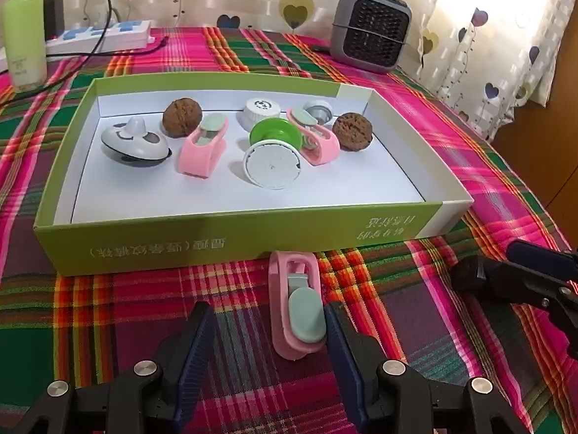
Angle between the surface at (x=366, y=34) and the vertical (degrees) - 7°
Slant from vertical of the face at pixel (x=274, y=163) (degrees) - 4°
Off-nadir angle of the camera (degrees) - 45°
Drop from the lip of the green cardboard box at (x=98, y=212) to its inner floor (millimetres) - 35 mm
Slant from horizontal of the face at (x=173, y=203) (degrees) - 1°
